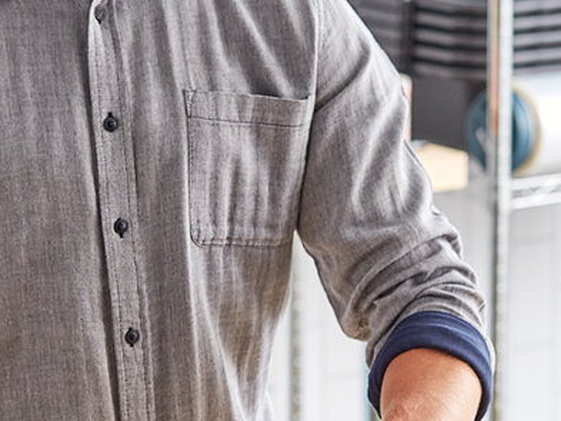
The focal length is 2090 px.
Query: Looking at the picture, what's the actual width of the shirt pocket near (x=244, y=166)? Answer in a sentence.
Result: My estimate is 0.11 metres.
